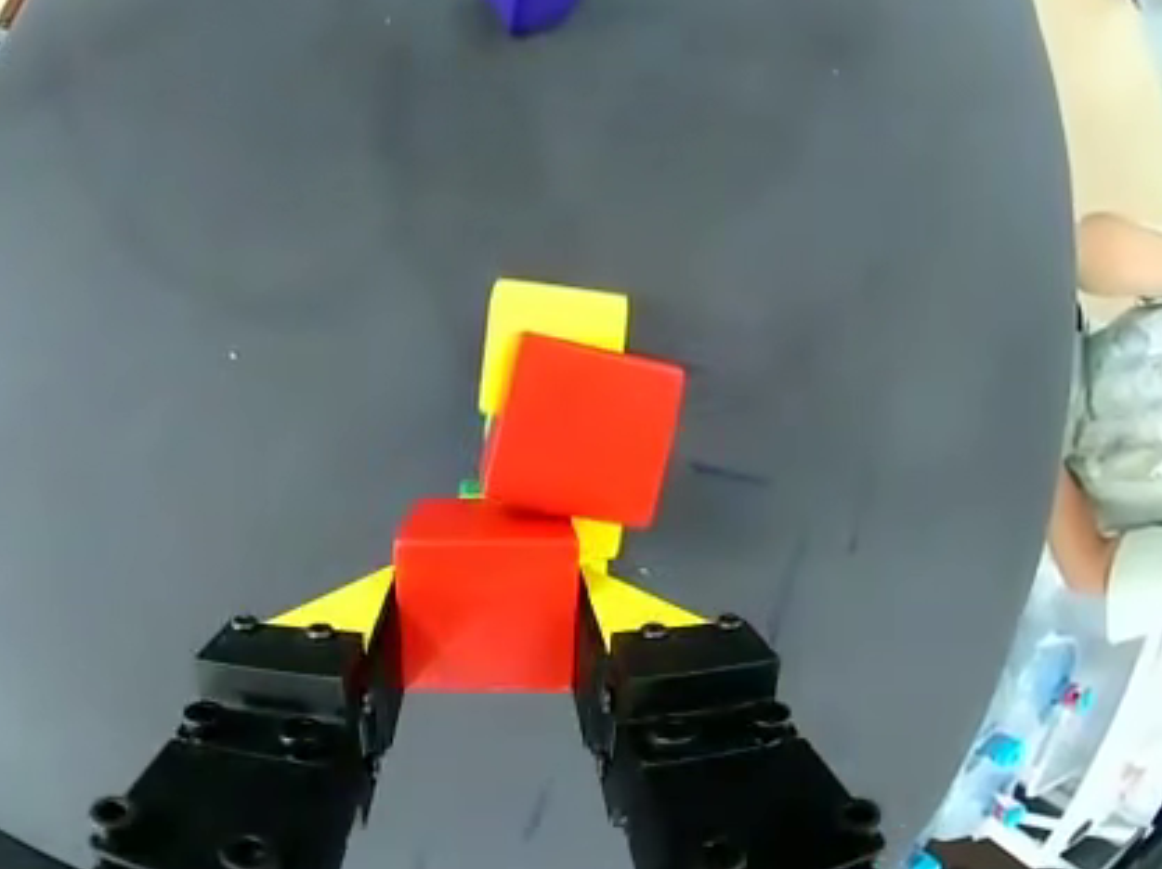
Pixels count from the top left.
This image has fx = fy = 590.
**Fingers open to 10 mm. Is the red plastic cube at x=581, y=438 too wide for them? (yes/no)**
Yes.

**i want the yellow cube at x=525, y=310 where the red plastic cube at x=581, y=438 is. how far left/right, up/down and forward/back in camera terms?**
Right by 8 mm, down by 24 mm, back by 31 mm.

